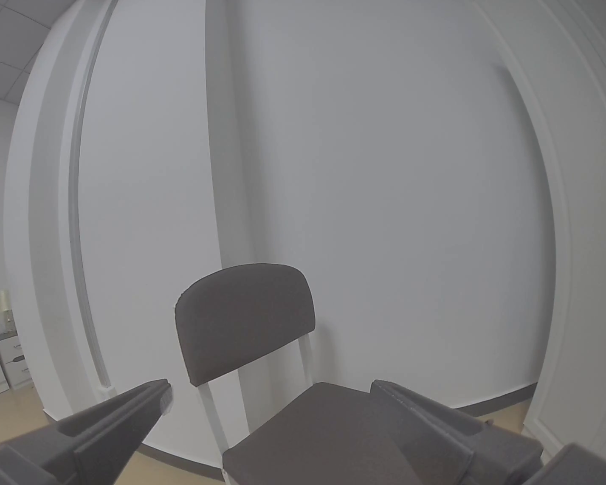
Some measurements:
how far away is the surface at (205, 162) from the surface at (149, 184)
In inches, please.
7.5 inches
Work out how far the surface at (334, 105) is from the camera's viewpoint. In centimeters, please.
77.7 centimeters
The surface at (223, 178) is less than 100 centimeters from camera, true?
Yes
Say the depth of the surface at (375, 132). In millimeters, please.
764 millimeters
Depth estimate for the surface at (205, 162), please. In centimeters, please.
52.0 centimeters
